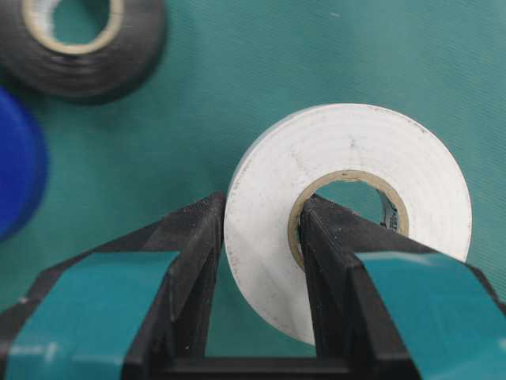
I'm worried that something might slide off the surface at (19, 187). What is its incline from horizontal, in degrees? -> 1
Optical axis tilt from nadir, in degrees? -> 3
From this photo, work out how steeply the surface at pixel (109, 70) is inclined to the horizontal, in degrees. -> 1
